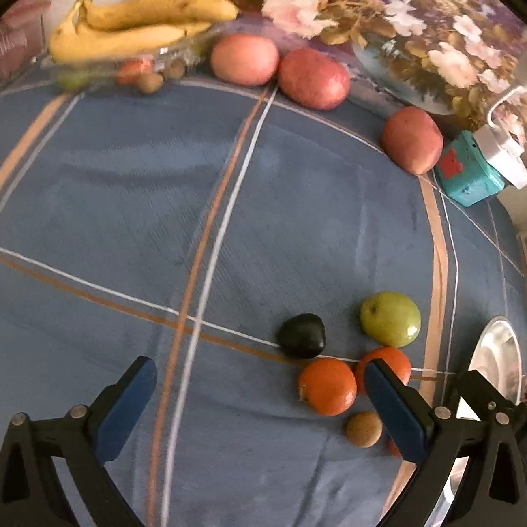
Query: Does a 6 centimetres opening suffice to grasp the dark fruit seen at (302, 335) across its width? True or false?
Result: true
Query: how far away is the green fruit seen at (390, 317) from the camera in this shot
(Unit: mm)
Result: approx. 143 millimetres
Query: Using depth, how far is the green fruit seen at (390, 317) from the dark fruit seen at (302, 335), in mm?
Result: approx. 60 millimetres
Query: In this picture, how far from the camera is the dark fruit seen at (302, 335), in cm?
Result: approx. 13.9 centimetres
